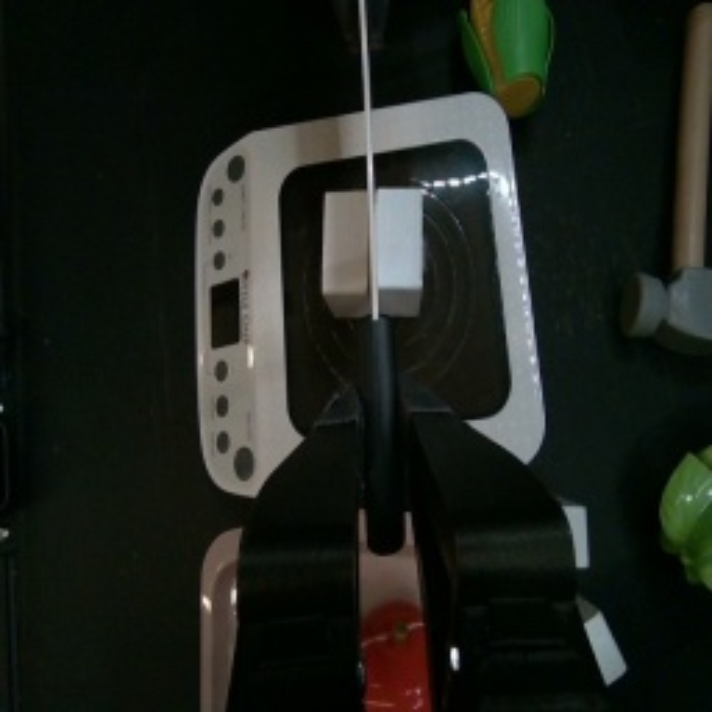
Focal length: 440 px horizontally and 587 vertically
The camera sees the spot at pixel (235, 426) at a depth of 25.0 centimetres.
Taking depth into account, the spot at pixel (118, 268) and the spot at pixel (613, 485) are 32.6 centimetres apart.
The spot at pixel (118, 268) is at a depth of 29.7 centimetres.
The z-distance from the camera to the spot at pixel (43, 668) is 26.7 centimetres.
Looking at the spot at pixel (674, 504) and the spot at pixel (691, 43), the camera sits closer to the spot at pixel (674, 504).
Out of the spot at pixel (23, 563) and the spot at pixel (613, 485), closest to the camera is the spot at pixel (613, 485).
